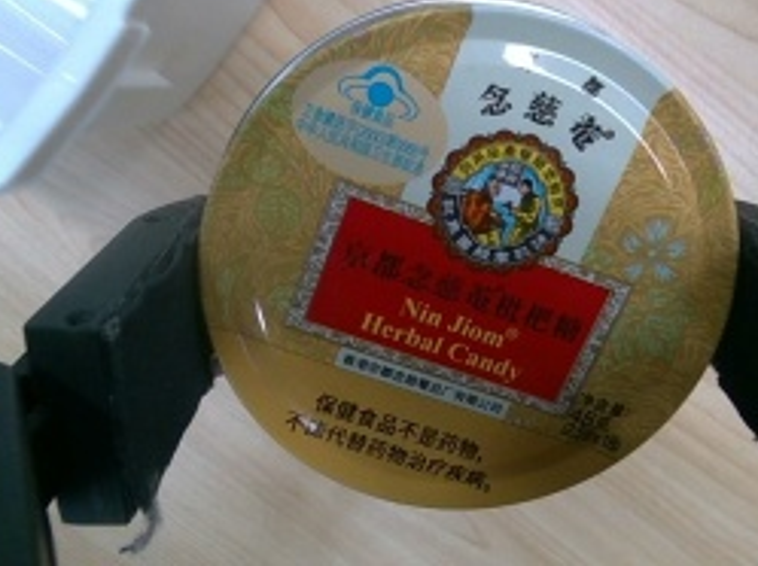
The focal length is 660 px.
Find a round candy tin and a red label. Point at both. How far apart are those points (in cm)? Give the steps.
Round candy tin: pixel (470, 238), depth ≈ 7.2 cm
Red label: pixel (500, 327), depth ≈ 7.4 cm
Offset in the image plane ≈ 1.1 cm
Depth offset = 7.4 - 7.2 = 0.2 cm
Straight-line distance = sqrt(offset in the image plane^2 + depth offset^2) = sqrt(1.1^2 + 0.2^2) = 1.1 cm
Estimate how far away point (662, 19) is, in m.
0.245
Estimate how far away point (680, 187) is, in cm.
7.2
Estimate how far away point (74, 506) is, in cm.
6.8
